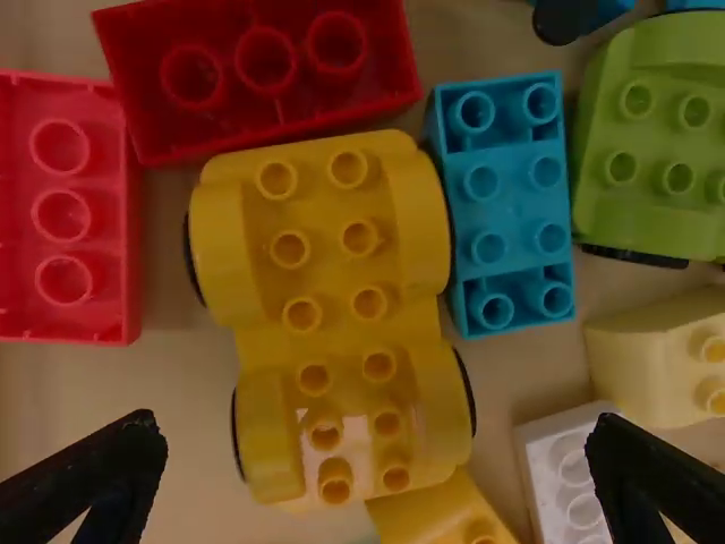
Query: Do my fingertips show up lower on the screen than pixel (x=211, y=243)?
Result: Yes.
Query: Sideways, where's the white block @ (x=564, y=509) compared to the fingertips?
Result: 6.1 centimeters right or so.
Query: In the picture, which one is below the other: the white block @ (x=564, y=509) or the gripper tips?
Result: The white block @ (x=564, y=509) appears below the gripper tips in the picture.
